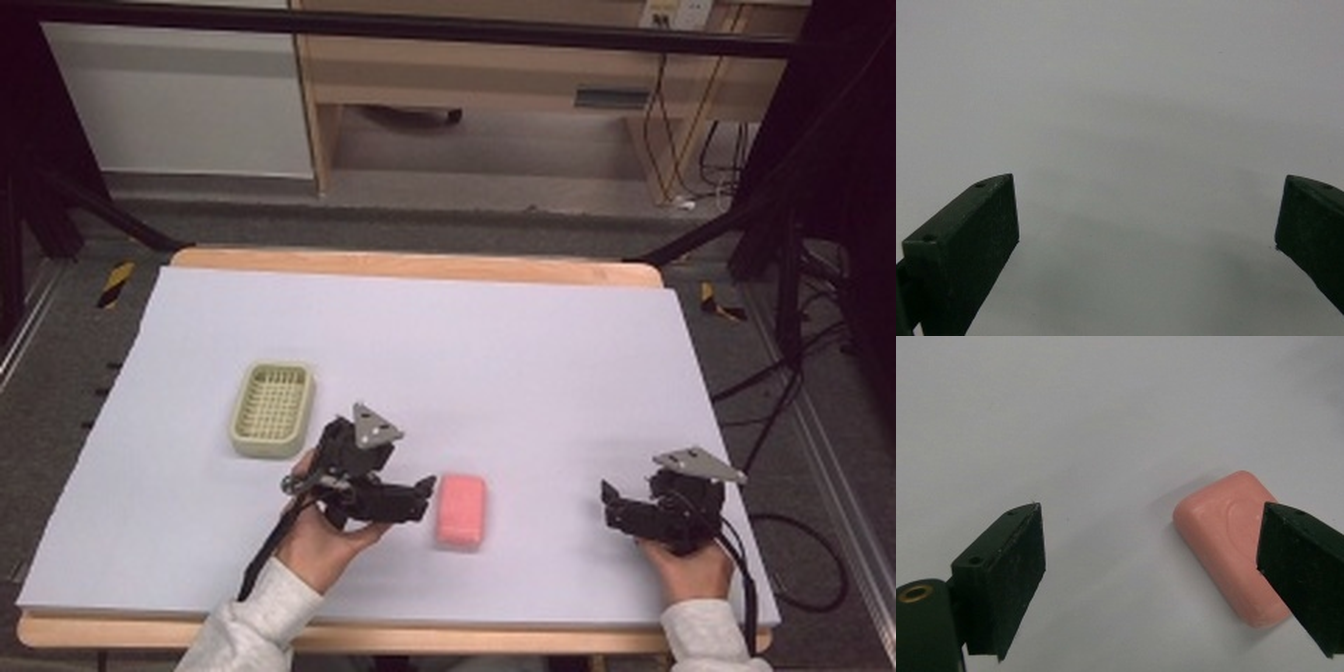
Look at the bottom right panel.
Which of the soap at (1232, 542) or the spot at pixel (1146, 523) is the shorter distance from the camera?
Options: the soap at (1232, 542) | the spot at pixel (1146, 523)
the soap at (1232, 542)
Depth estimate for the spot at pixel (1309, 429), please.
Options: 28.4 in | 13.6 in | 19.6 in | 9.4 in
9.4 in
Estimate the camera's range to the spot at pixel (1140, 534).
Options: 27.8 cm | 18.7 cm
18.7 cm
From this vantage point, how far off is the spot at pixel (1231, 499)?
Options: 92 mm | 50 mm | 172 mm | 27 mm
172 mm
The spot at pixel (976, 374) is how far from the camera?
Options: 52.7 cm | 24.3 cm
24.3 cm
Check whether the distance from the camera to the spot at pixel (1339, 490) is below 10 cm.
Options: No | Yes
No
